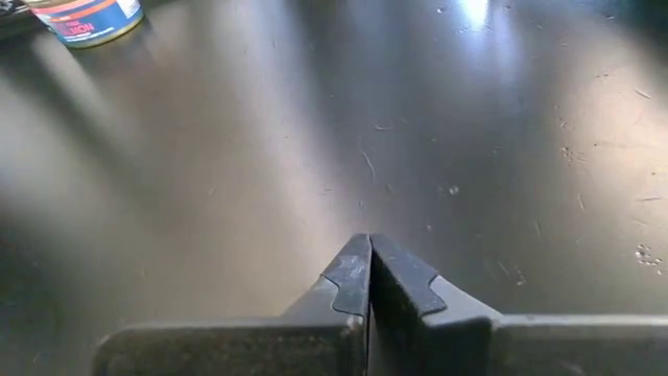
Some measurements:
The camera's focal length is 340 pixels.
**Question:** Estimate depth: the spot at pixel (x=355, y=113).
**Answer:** 18.5 centimeters

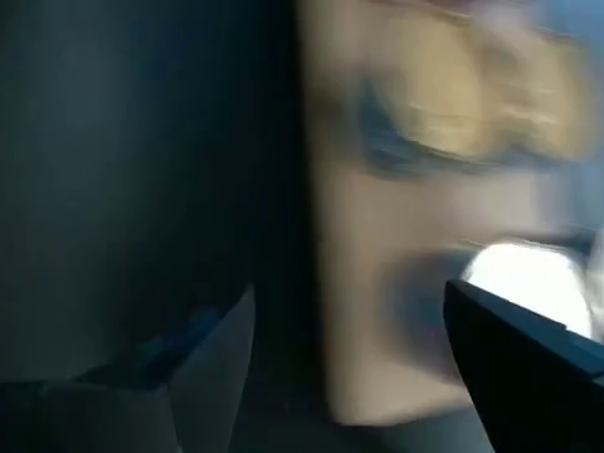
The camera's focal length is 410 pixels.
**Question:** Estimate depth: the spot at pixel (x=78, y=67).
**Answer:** 24.2 centimeters

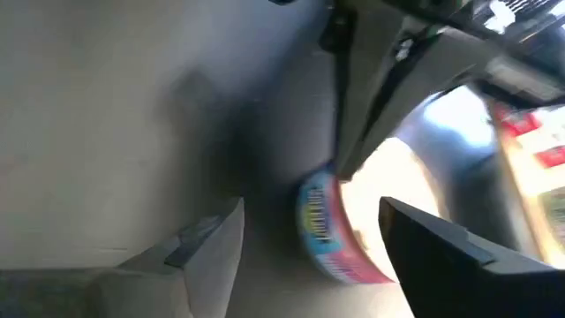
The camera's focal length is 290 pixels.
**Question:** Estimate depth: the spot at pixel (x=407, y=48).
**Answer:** 12.9 centimeters

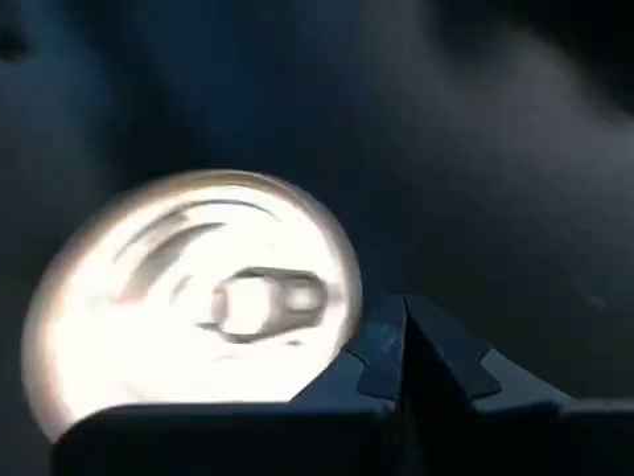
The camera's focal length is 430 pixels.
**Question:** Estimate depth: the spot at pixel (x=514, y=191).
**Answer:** 16.5 centimeters

